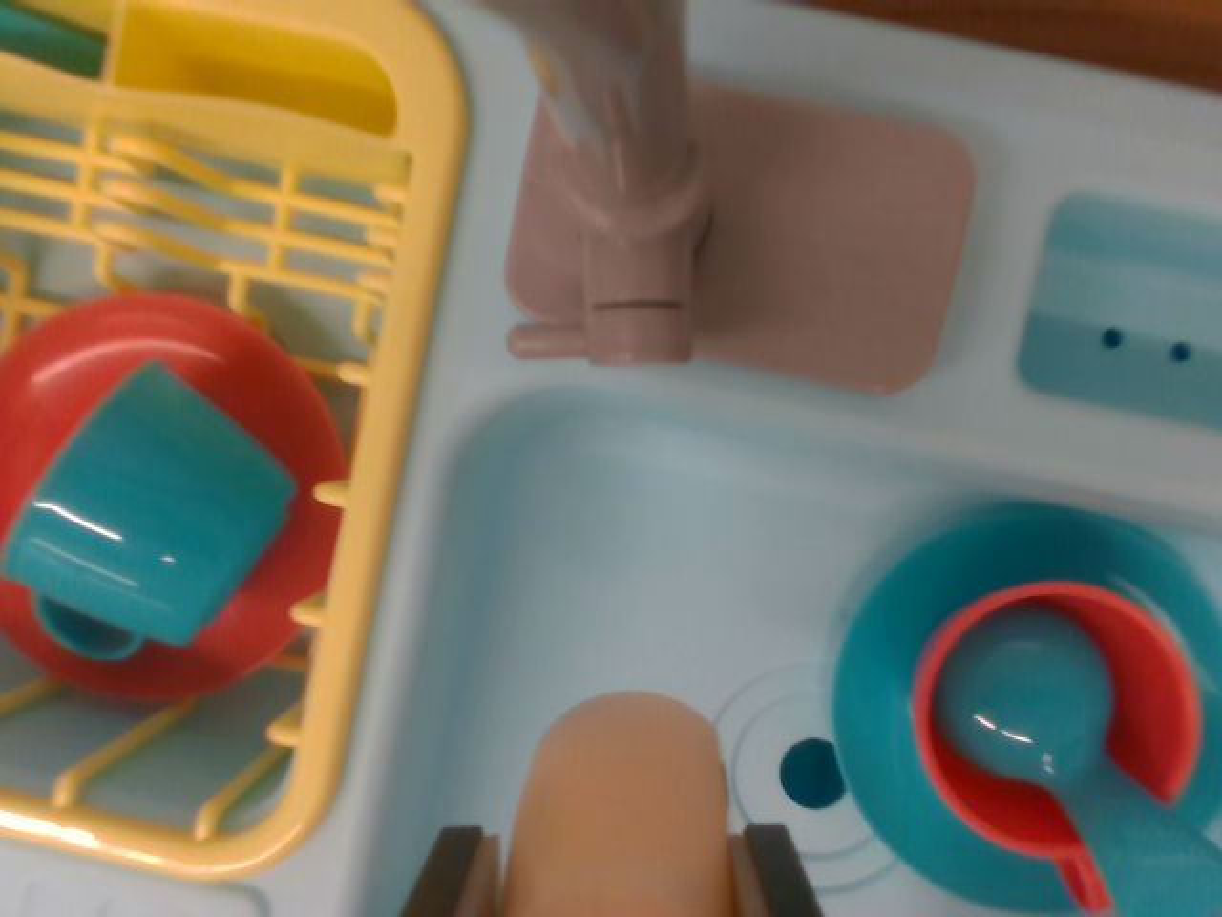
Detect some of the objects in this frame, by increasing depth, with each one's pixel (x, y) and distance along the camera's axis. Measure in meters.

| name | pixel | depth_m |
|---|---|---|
| toy faucet | [627, 161] | 0.160 |
| teal cup | [149, 518] | 0.245 |
| red cup | [1156, 732] | 0.258 |
| yellow dish rack | [256, 148] | 0.260 |
| teal spoon | [1026, 694] | 0.263 |
| teal bowl | [974, 556] | 0.283 |
| red plate | [56, 373] | 0.285 |
| light blue toy sink | [709, 535] | 0.299 |

